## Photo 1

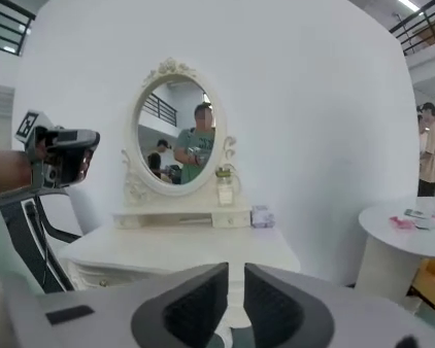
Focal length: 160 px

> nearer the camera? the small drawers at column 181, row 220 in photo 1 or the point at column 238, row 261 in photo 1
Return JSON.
{"estimate": "point at column 238, row 261 in photo 1"}
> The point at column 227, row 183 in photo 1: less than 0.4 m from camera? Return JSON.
{"estimate": false}
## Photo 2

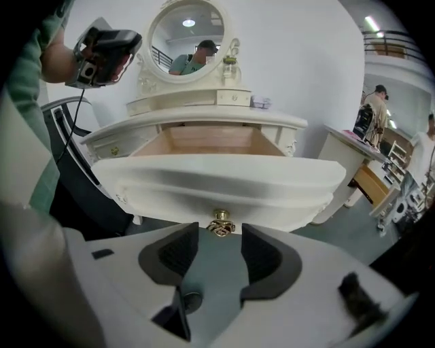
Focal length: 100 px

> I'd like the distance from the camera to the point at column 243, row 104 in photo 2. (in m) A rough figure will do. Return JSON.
{"estimate_m": 0.47}
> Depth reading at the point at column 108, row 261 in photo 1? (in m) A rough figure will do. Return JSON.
{"estimate_m": 0.46}
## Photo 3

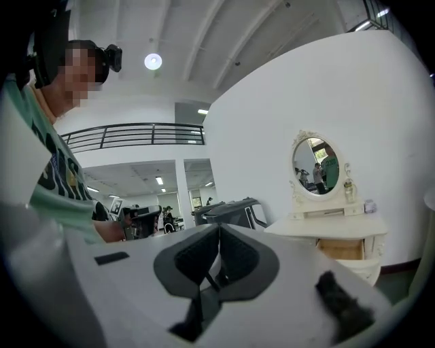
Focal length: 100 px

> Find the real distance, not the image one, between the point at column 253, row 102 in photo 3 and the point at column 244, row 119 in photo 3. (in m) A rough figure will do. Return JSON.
{"estimate_m": 0.31}
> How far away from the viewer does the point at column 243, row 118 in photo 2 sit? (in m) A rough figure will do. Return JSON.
{"estimate_m": 0.25}
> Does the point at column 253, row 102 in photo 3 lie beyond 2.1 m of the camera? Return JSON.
{"estimate": false}
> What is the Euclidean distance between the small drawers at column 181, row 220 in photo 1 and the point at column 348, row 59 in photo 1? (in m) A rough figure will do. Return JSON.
{"estimate_m": 1.37}
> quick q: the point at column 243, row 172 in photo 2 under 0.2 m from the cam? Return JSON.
{"estimate": true}
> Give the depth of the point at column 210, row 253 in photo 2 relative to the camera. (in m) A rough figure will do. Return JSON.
{"estimate_m": 0.56}
